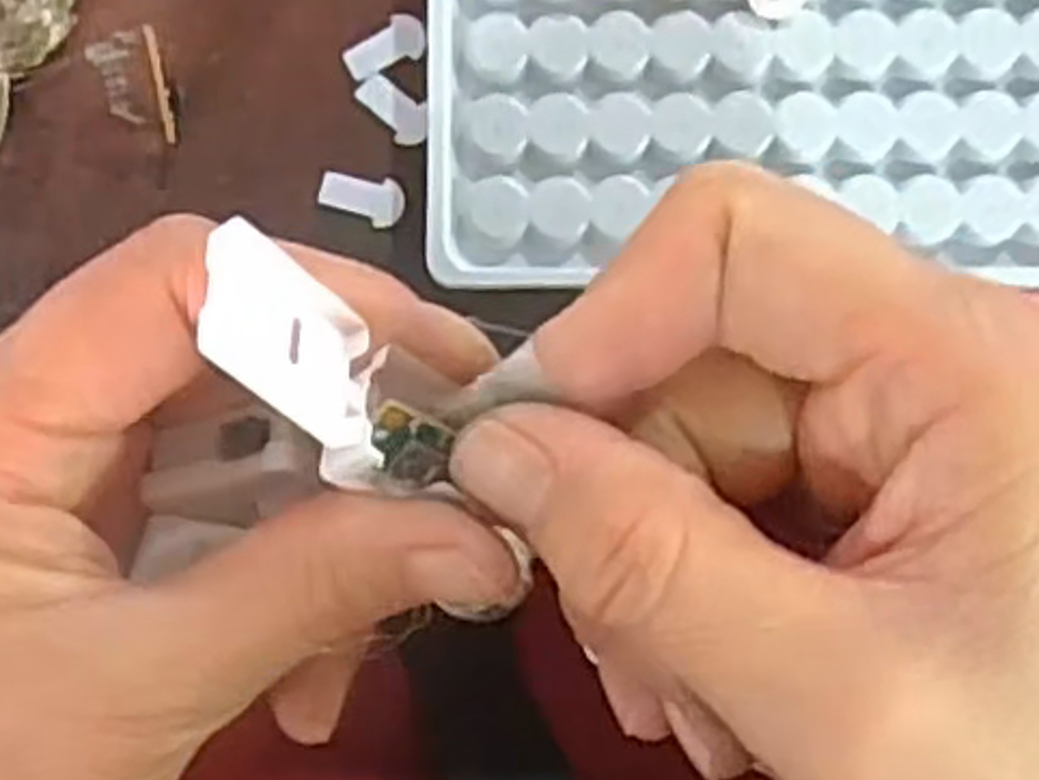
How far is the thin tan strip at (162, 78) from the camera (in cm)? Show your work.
Opposite edges: (150, 24), (173, 145)
Actual span ≈ 2.4 cm
Apparent span = √((173 − 150)² + (145 − 24)²) = 123 px
Focal length ≈ 1310 px
Distance from the camera = focal length × actual span / apparent span = 1310 × 2.4 / 123 = 25.6 cm
